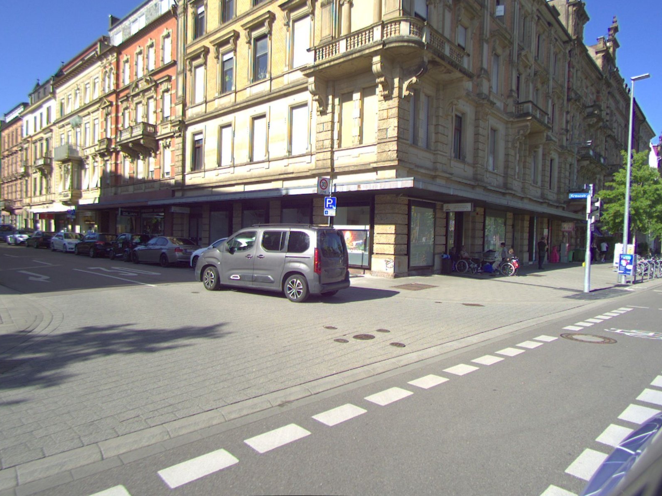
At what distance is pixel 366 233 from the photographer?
1671cm

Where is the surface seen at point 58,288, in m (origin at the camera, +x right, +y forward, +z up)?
(-7.43, 10.69, -1.07)

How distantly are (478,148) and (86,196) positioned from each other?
108 ft

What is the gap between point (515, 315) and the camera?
879cm

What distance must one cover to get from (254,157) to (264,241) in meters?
12.2

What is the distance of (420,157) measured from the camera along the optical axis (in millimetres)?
17220

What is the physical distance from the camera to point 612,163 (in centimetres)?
4368

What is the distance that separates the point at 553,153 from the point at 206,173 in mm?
24321

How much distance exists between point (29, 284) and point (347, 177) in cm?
1189

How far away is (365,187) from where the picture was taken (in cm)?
1450

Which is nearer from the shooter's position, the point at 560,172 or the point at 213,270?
the point at 213,270

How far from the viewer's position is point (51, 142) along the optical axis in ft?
135

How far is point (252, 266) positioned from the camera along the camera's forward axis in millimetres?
10241

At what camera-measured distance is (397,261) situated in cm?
1581

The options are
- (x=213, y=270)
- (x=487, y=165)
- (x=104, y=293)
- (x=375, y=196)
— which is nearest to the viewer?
(x=104, y=293)

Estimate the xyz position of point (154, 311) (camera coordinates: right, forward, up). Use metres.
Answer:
(-3.41, 7.70, -1.19)

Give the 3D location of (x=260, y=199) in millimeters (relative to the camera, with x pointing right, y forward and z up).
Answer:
(-3468, 19942, 2280)

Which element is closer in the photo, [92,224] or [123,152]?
[123,152]

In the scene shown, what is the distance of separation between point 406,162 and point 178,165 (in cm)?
1589

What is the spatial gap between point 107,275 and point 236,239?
629 cm

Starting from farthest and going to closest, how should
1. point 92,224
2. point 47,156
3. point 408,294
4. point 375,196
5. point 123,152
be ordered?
point 47,156 > point 92,224 > point 123,152 > point 375,196 > point 408,294

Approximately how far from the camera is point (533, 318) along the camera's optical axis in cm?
859

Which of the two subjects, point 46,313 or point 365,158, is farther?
point 365,158
